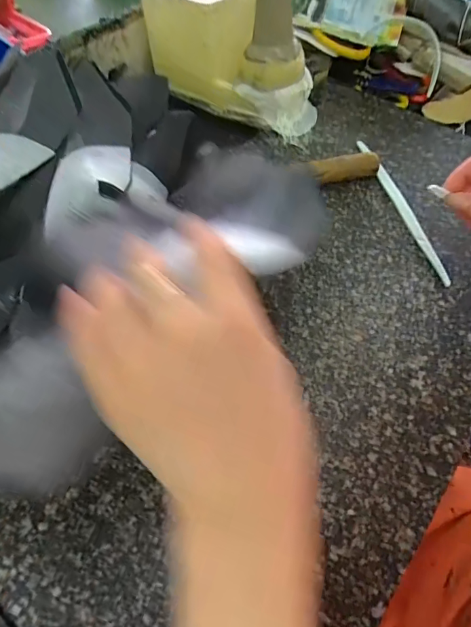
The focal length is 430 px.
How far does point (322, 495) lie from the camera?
30.1 cm

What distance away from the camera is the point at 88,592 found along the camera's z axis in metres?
0.267

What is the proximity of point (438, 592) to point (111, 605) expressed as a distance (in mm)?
270

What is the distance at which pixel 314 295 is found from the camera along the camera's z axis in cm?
39.2

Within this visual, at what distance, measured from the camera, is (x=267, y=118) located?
1.670 feet

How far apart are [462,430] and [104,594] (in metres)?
0.275

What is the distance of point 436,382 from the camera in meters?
0.348

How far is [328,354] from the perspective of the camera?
1.182ft

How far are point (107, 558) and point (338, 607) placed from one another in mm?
148

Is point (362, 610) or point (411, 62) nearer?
point (362, 610)

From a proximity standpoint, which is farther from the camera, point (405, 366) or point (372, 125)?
point (372, 125)

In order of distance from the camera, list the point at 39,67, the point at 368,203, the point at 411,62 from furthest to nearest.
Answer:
the point at 411,62
the point at 368,203
the point at 39,67

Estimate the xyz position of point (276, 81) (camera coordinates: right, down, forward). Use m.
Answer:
(0.047, -0.264, 0.483)

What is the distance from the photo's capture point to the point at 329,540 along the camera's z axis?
0.286m

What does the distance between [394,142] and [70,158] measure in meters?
0.364

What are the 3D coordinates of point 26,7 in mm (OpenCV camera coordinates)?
(-1083, -1593, 2245)

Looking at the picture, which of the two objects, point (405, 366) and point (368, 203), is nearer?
point (405, 366)

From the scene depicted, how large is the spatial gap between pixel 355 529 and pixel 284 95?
444 mm

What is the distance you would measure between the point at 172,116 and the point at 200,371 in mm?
376

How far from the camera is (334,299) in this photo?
390 millimetres

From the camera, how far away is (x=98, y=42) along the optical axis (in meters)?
0.501

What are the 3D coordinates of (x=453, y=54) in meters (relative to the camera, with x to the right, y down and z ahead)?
(0.287, -0.341, 0.557)

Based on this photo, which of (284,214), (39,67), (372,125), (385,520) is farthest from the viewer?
(372,125)
